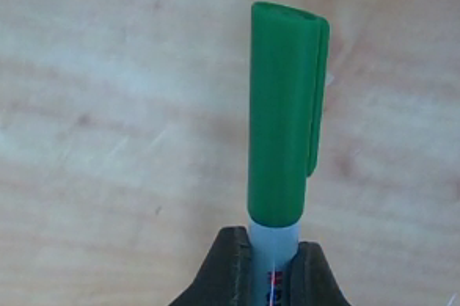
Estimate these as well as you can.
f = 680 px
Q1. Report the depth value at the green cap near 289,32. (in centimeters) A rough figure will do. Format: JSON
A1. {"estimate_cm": 11}

